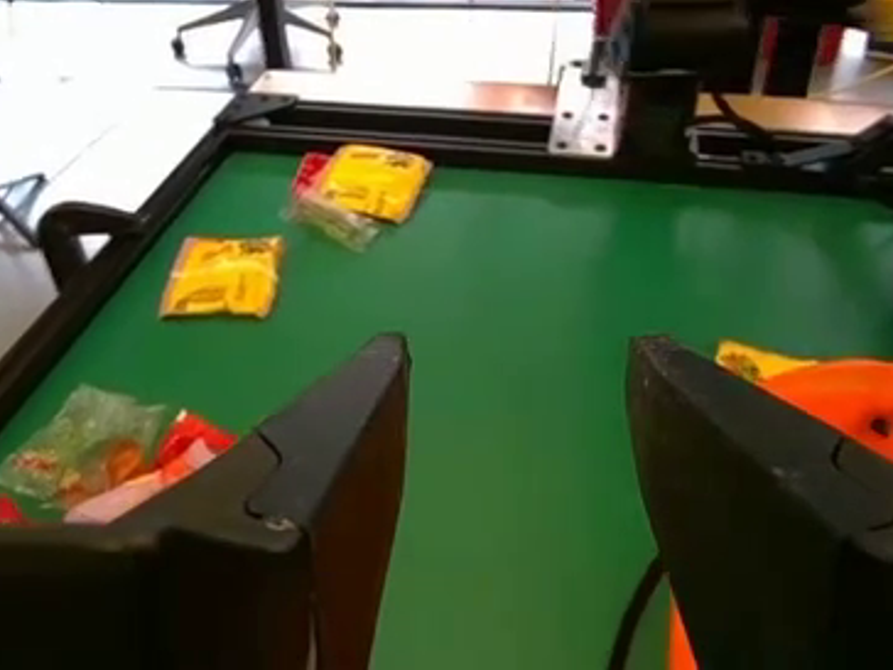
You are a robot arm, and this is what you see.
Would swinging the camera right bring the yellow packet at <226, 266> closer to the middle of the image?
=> no
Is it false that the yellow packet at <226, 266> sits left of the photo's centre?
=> no
